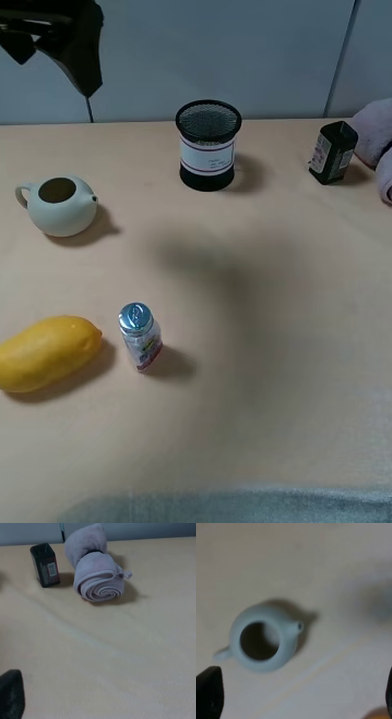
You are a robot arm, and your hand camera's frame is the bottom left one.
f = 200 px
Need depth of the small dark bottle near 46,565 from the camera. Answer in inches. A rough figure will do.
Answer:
Estimated at 20in.
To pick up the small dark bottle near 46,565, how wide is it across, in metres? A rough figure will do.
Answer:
It measures about 0.05m.
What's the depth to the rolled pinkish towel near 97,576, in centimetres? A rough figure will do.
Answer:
I'd estimate 44cm.
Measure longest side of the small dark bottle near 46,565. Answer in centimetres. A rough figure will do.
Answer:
It's 11cm long.
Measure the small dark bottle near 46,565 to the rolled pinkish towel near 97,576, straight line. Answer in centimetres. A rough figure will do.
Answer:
Just about 15cm.
